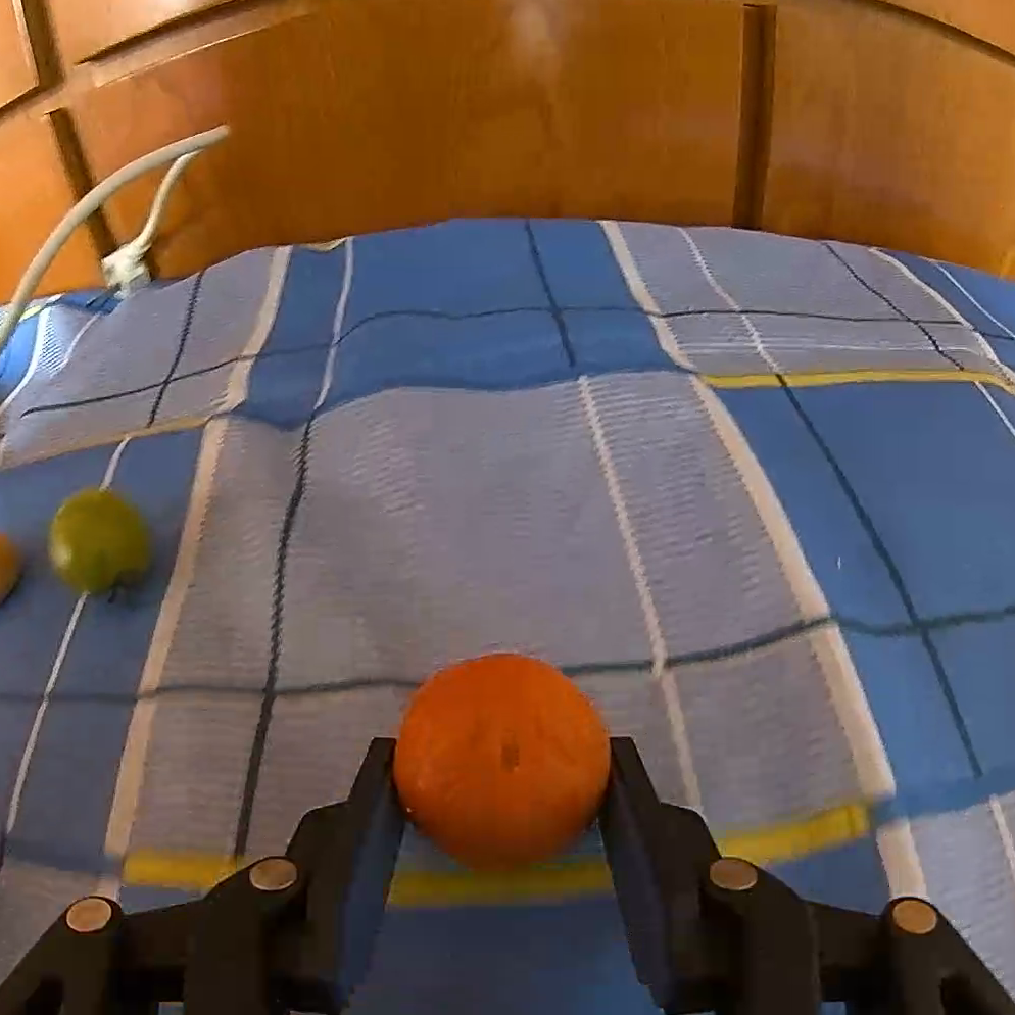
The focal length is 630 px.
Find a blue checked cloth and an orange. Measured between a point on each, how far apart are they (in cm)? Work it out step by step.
Blue checked cloth: pixel (919, 590), depth ≈ 14.5 cm
Orange: pixel (499, 747), depth ≈ 9.5 cm
Gap across the image ≈ 11.8 cm
Depth gap = 14.5 - 9.5 = 5.0 cm
Total distance = √(gap across the image² + depth gap²) = √(11.8² + 5.0²) = 12.8 cm
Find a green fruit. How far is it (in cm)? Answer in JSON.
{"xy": [96, 535], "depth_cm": 15.1}
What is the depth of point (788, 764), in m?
0.119
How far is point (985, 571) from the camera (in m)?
0.146
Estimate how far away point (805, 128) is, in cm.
25.9
